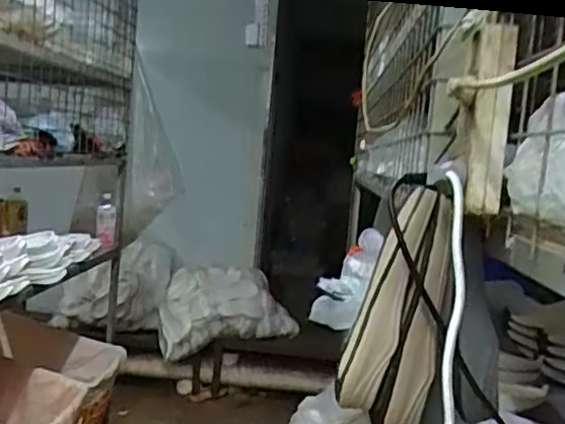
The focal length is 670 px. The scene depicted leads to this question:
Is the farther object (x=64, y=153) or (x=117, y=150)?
(x=117, y=150)

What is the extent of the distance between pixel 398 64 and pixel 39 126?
1.02m

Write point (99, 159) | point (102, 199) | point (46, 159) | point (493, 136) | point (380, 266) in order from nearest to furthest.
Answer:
point (493, 136) → point (380, 266) → point (46, 159) → point (99, 159) → point (102, 199)

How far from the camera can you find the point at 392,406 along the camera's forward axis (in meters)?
0.72

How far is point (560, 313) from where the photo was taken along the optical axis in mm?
1463

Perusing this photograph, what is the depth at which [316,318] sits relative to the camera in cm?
174.3

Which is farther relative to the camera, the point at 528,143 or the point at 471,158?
the point at 471,158

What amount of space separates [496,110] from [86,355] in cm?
248.4

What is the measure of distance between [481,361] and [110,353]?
2312mm

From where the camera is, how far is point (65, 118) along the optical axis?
7.054ft

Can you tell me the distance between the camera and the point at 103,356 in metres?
2.69

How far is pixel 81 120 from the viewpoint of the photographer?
7.567ft

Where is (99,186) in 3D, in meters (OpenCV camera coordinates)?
(-0.729, -0.103, 2.654)

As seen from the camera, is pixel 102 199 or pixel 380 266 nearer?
pixel 380 266

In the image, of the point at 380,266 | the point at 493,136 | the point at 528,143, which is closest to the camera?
the point at 528,143

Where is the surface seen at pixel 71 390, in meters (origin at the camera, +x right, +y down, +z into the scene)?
(-0.758, 0.639, 2.381)

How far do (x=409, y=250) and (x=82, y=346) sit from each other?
7.665 ft

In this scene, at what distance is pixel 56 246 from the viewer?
2.06 metres

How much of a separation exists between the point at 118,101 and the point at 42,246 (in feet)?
2.49

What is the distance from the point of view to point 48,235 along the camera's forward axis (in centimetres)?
203.4

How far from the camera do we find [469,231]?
0.64 m

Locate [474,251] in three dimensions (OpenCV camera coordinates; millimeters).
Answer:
(186, 38, 661)

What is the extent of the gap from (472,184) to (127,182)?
7.377ft
